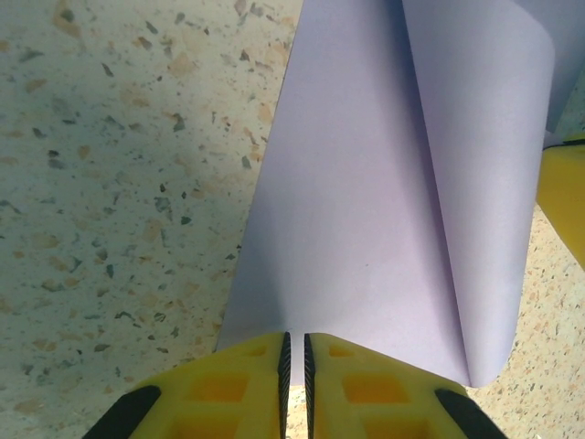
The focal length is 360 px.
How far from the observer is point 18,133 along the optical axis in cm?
6.4

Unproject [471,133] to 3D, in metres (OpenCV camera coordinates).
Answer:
(0.047, -0.022, 0.092)

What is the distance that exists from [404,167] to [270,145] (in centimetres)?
4.2

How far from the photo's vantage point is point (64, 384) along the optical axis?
0.259 feet

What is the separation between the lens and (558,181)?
4.15 inches

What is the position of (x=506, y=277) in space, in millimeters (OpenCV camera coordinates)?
(70, 19, 115)

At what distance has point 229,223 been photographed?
0.280 ft

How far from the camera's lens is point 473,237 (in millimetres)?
108

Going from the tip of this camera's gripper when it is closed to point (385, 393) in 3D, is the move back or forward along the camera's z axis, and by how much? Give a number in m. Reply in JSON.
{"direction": "back", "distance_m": 0.026}

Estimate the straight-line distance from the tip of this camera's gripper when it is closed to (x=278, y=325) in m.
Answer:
0.009

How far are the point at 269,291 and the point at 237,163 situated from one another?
35 millimetres

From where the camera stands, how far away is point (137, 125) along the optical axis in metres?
0.072

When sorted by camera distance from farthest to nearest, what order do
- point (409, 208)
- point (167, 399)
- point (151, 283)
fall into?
1. point (409, 208)
2. point (151, 283)
3. point (167, 399)

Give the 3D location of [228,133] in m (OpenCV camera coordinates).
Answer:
(-0.014, -0.019, 0.080)

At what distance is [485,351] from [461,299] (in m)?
0.028

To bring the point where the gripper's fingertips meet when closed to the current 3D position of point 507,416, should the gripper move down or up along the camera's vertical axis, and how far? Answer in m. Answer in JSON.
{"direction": "down", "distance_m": 0.058}

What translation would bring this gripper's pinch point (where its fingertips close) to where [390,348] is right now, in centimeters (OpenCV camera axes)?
(3.2, 1.0, 2.7)

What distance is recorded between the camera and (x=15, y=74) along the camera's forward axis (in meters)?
0.062

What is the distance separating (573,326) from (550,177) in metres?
0.102

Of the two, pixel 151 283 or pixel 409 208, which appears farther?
pixel 409 208

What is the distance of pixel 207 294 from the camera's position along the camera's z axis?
88mm

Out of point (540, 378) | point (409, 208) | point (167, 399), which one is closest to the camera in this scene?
point (167, 399)

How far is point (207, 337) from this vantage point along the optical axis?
0.091 meters

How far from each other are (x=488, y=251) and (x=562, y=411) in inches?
5.63

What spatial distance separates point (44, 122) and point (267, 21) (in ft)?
0.161
